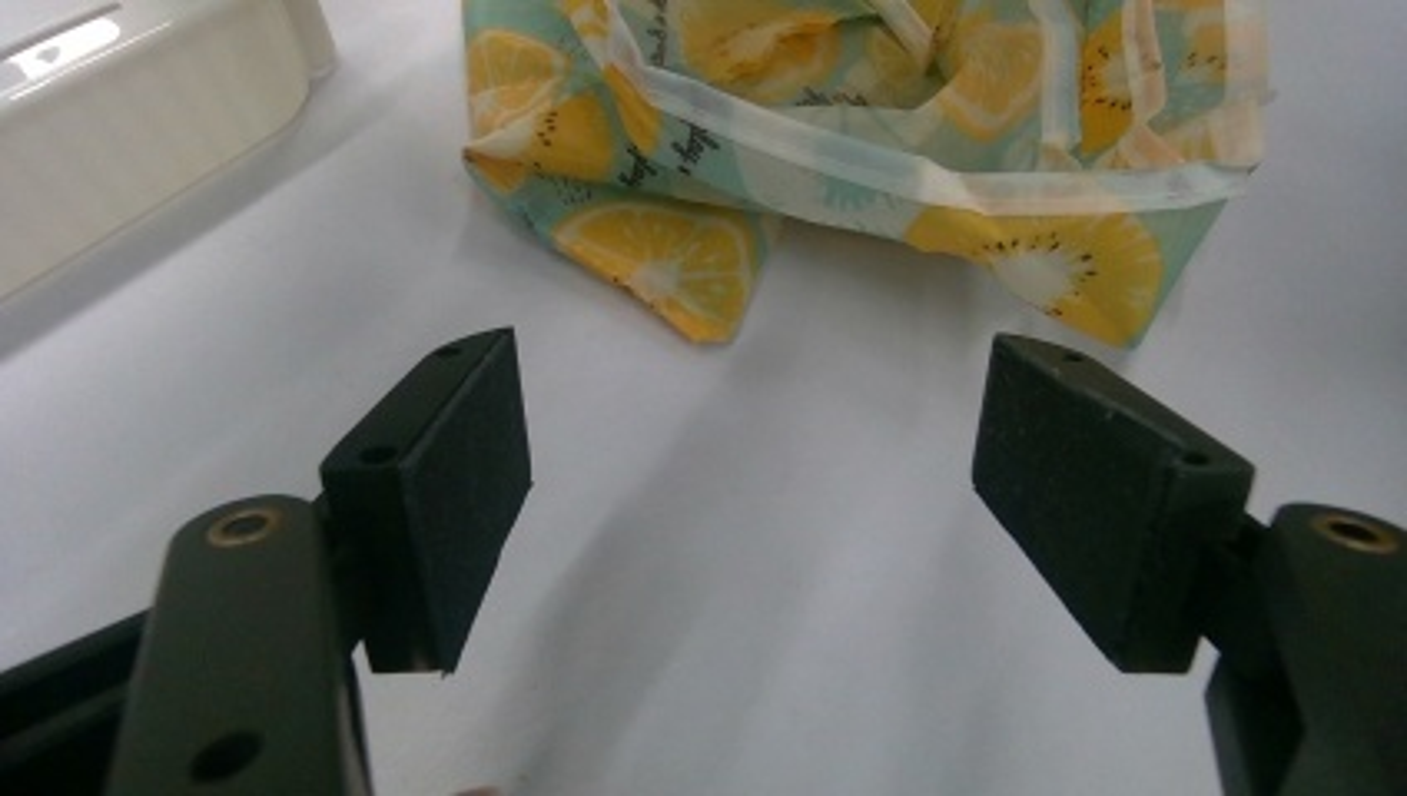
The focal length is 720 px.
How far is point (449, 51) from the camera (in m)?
0.21
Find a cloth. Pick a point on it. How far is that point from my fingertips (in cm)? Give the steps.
Where the fingertips would meet: at (735, 367), depth ~ 10.8 cm
Cloth: at (1017, 134), depth ~ 15.6 cm
Ahead = object depth - fingertip depth = 15.6 - 10.8 = 4.8 cm
Right of the fingertips ~ 6.3 cm
Down from the fingertips ~ -5.3 cm
Total distance = sqrt(ahead**2 + right**2 + down**2) = sqrt(4.8**2 + 6.3**2 + (-5.3)**2) = 9.5 cm
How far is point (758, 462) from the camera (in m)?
0.16
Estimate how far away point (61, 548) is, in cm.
13.6
